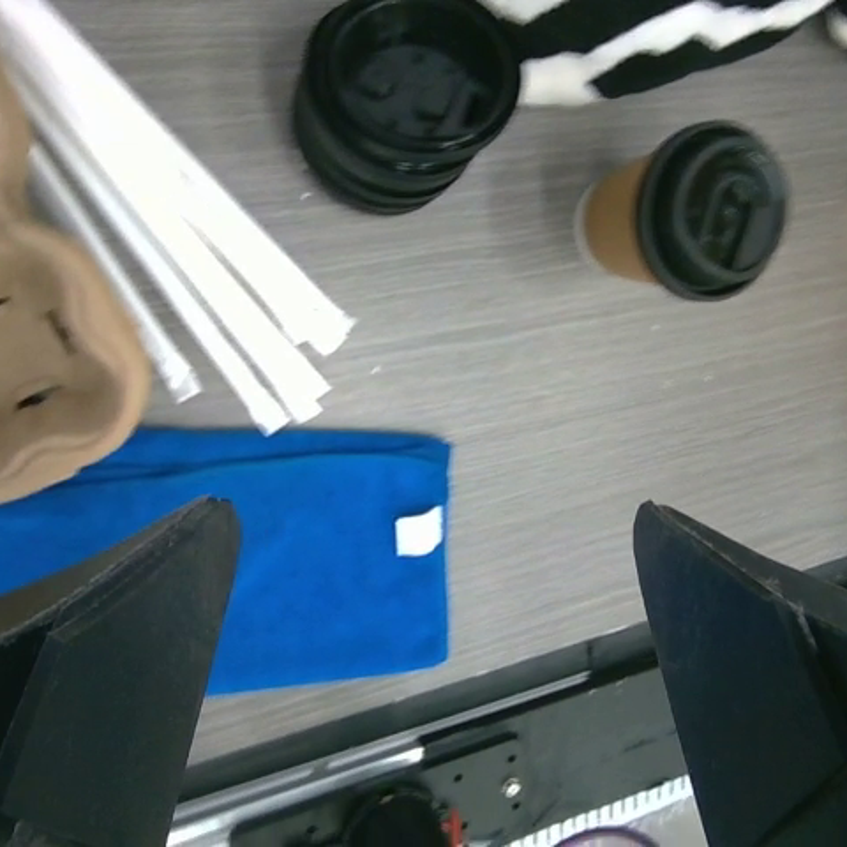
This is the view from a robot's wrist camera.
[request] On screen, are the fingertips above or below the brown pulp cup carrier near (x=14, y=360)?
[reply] In the picture, the fingertips are below the brown pulp cup carrier near (x=14, y=360).
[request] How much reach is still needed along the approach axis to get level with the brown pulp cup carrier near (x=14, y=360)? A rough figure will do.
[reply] Approx. 14 cm.
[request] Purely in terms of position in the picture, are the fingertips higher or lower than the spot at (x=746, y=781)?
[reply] The fingertips are higher in the picture.
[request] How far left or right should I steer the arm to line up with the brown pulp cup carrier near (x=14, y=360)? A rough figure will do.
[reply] Estimate: 19 cm left.
